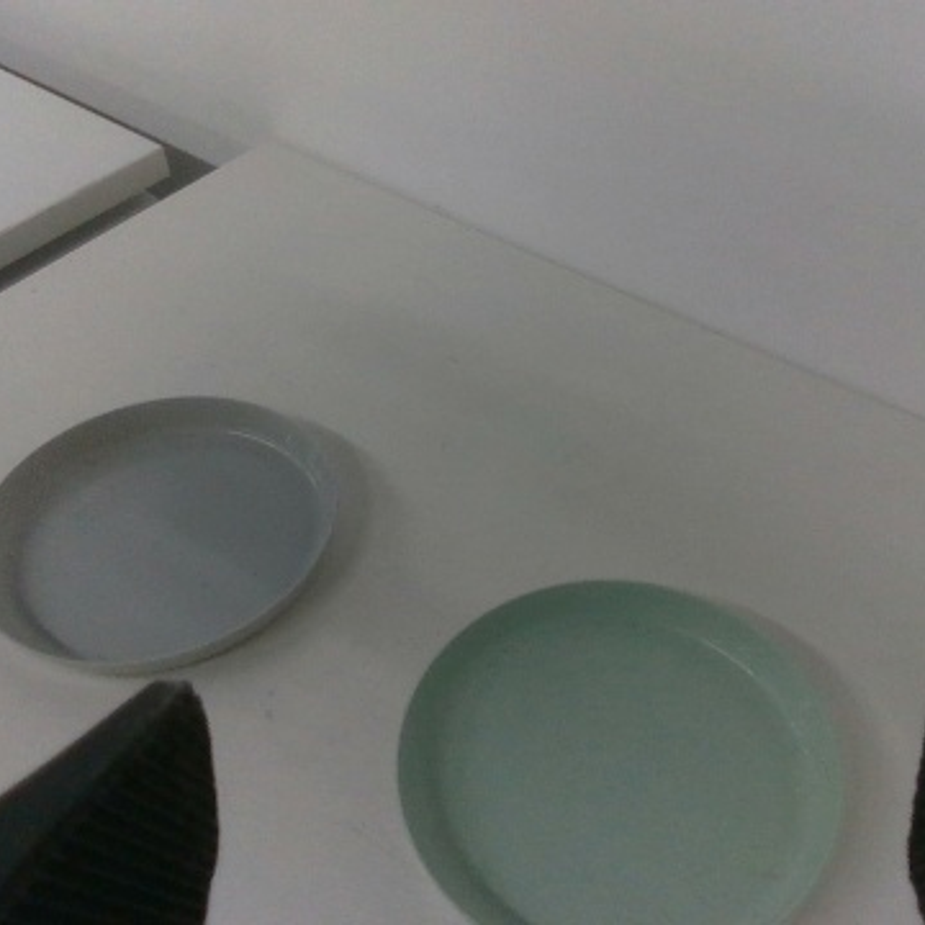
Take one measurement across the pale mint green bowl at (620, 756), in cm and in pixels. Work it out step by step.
Actual span ~ 19.5 cm
Edges: (399, 752), (849, 752)
Apparent span = 849 - 399 = 450 px
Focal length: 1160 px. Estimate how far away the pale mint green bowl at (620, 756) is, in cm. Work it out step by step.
Depth = focal length * actual span / apparent span = 1160 * 19.5 / 450 = 50.3 cm
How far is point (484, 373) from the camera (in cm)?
69.2
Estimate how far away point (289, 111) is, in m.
0.89
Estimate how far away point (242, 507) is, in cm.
62.3
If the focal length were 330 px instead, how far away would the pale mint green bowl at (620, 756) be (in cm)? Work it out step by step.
Depth = focal length * actual span / apparent span = 330 * 19.5 / 450 = 14.3 cm
